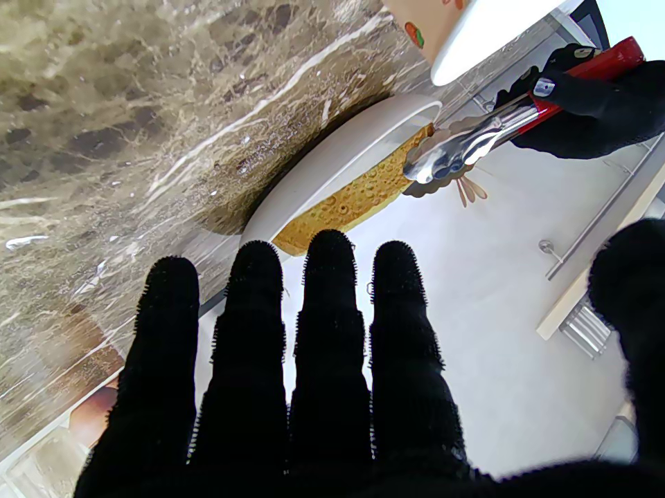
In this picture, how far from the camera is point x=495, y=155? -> Approximately 817mm.
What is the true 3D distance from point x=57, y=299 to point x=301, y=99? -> About 176mm, straight-line.
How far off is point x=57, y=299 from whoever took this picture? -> Depth: 208mm.
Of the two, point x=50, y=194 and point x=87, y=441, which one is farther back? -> Point x=87, y=441 is further away.
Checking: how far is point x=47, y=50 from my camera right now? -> Point x=47, y=50 sits about 91mm away.
